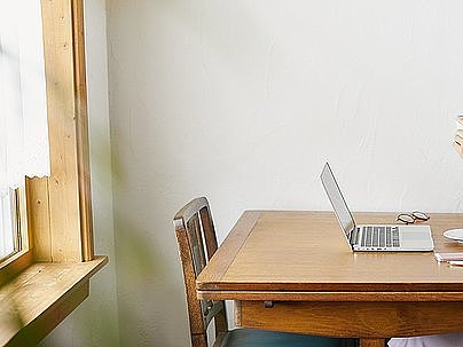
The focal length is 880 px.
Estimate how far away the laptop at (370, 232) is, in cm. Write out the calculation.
Edges: (320, 179), (434, 250)
Physical size ≈ 39.4 cm
Size in the image = √((434 − 320)² + (250 − 179)²) = 134 px
Depth = focal length × physical size ÷ size in the image = 880 × 39.4 ÷ 134 = 258.7 cm
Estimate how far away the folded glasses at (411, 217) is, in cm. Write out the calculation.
Edges: (396, 219), (429, 216)
Physical size ≈ 10.9 cm
Size in the image = √((429 − 396)² + (219 − 216)²) = 33 px
Depth = focal length × physical size ÷ size in the image = 880 × 10.9 ÷ 33 = 290.7 cm
